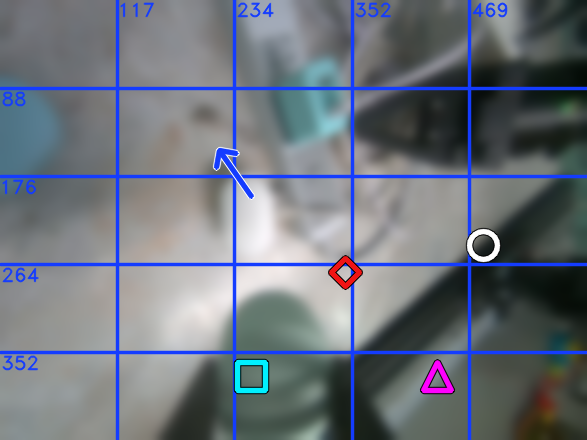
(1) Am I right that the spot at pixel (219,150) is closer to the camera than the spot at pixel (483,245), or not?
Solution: Yep.
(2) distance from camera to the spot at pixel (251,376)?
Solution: 0.077 meters.
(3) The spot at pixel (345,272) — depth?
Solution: 0.284 meters.
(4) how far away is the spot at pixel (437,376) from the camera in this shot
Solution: 0.392 meters.
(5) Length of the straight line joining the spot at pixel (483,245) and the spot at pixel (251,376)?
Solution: 0.468 meters.
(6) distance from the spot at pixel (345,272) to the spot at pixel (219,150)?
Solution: 0.181 meters.
